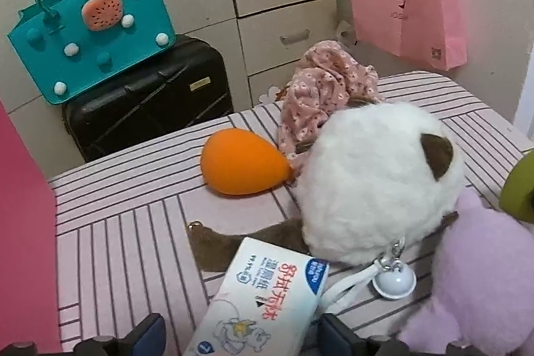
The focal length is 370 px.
Operator: If someone viewed this photo upside down, would the white plush cat look higher than the purple plush toy to them?
Robot: No
Operator: If the arm drove the camera straight at either of the white plush cat or the orange sponge at the same speed, which would leave less time to stop before impact?
Robot: The white plush cat
Operator: If the items were listed from top to bottom as they appear in the image, would the white plush cat come before the purple plush toy?
Robot: Yes
Operator: Which way does the orange sponge slide in the picture if it's pulled toward the white plush cat, right or left?
Robot: Right
Operator: Trimming a strip off just one side edge, which side, right or left, would you crop to cut out the purple plush toy but keep the white plush cat?
Robot: Right
Operator: If the orange sponge were turned to face away from the purple plush toy, which way would it face in the image, right or left?
Robot: Left
